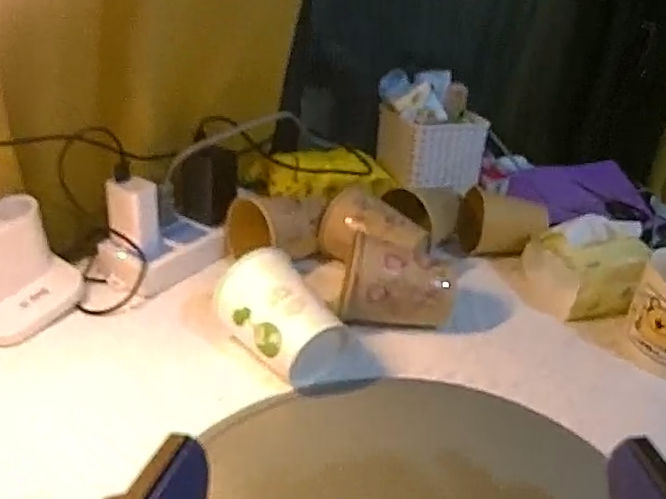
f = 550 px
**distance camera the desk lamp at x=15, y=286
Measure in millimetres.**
It's roughly 360 millimetres from the lens.

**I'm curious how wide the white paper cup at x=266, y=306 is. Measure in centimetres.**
Probably around 6.0 centimetres.

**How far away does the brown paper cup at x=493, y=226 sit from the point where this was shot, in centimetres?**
The camera is 52.3 centimetres from the brown paper cup at x=493, y=226.

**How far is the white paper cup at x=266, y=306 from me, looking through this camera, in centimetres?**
About 35.2 centimetres from the camera.

